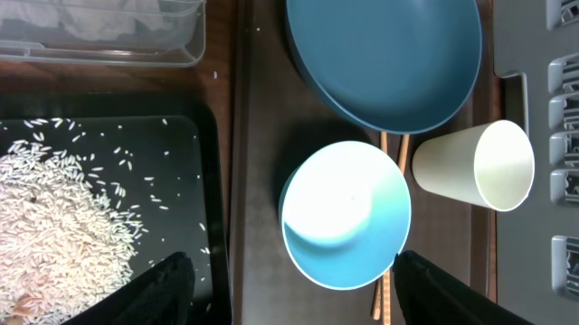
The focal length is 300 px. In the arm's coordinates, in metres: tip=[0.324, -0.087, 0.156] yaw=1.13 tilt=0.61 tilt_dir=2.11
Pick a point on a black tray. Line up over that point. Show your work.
Black tray: at (184, 171)
Going straight down, the gripper lands at: (223, 213)
Offset right in the picture ≈ -0.028 m
Offset up in the picture ≈ 0.032 m
Picture right, in the arm's axes = (cos(yaw), sin(yaw)) = (cos(1.13), sin(1.13)) = (0.427, 0.904)
Picture up, in the arm's axes = (-sin(yaw), cos(yaw)) = (-0.904, 0.427)
Move = offset right * picture right + offset up * picture up = -0.028 * (0.427, 0.904) + 0.032 * (-0.904, 0.427) = (-0.041, -0.012) m
Goal = tip + move = (0.324, -0.087) + (-0.041, -0.012) = (0.283, -0.099) m
Distance to move = sqrt((-0.041)^2 + (-0.012)^2) = 0.043 m
Lined up already (within 0.02 m)? 0.043 >= 0.02, so no
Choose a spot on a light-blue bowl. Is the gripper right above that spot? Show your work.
Light-blue bowl: at (345, 201)
Going straight down, the gripper lands at: (223, 213)
Offset right in the picture ≈ 0.118 m
Offset up in the picture ≈ 0.005 m
Picture right, in the arm's axes = (cos(yaw), sin(yaw)) = (cos(1.13), sin(1.13)) = (0.427, 0.904)
Picture up, in the arm's axes = (-sin(yaw), cos(yaw)) = (-0.904, 0.427)
Move = offset right * picture right + offset up * picture up = 0.118 * (0.427, 0.904) + 0.005 * (-0.904, 0.427) = (0.046, 0.109) m
Goal = tip + move = (0.324, -0.087) + (0.046, 0.109) = (0.370, 0.022) m
Distance to move = sqrt(0.046^2 + 0.109^2) = 0.118 m
Lined up (within 0.02 m)? 0.118 >= 0.02, so no
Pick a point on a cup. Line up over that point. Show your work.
Cup: at (473, 163)
Going straight down, the gripper lands at: (223, 213)
Offset right in the picture ≈ 0.187 m
Offset up in the picture ≈ 0.040 m
Picture right, in the arm's axes = (cos(yaw), sin(yaw)) = (cos(1.13), sin(1.13)) = (0.427, 0.904)
Picture up, in the arm's axes = (-sin(yaw), cos(yaw)) = (-0.904, 0.427)
Move = offset right * picture right + offset up * picture up = 0.187 * (0.427, 0.904) + 0.040 * (-0.904, 0.427) = (0.044, 0.186) m
Goal = tip + move = (0.324, -0.087) + (0.044, 0.186) = (0.368, 0.099) m
Distance to move = sqrt(0.044^2 + 0.186^2) = 0.191 m
Lined up already (within 0.02 m)? 0.191 >= 0.02, so no
